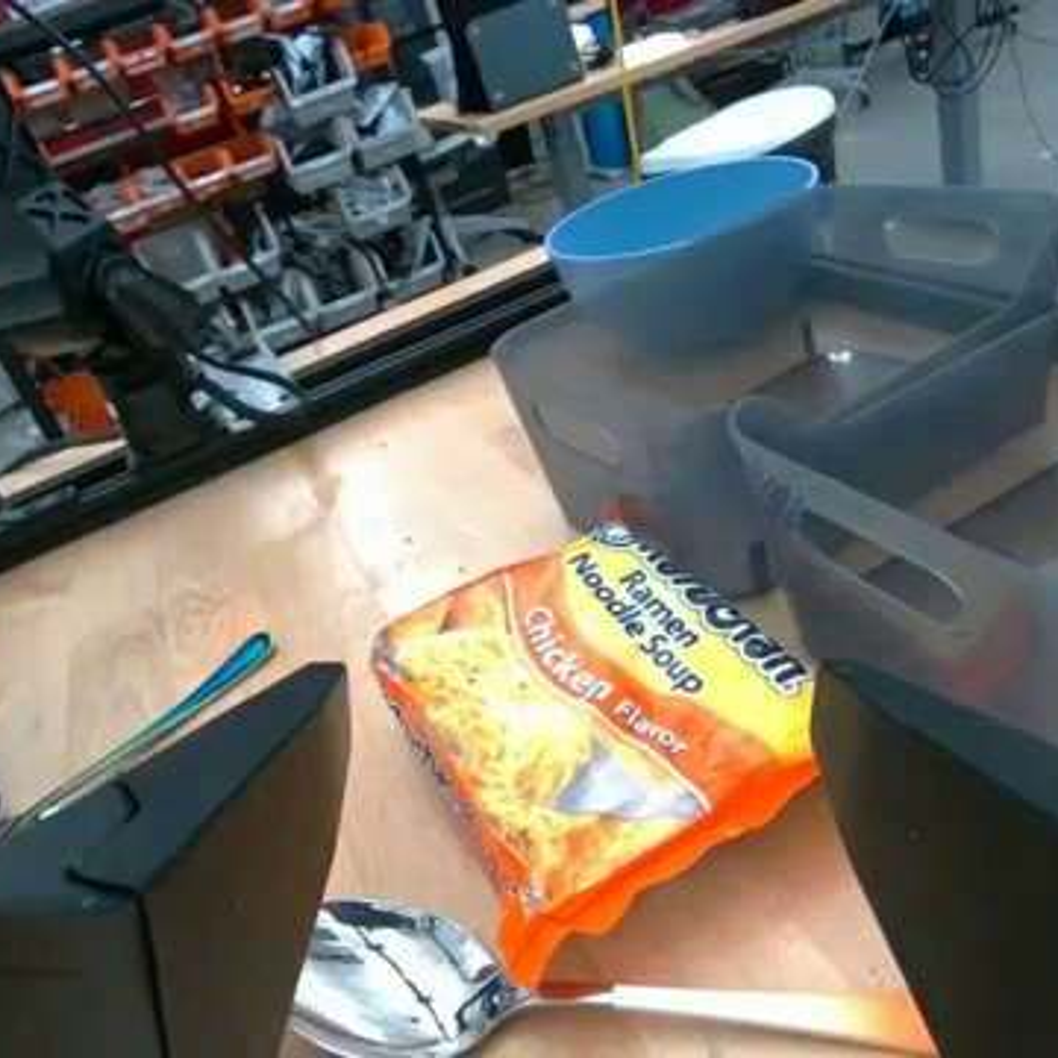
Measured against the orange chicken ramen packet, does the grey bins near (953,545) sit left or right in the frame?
Right

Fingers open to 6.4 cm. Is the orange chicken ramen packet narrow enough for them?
No

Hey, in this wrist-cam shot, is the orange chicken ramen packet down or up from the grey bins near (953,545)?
Down

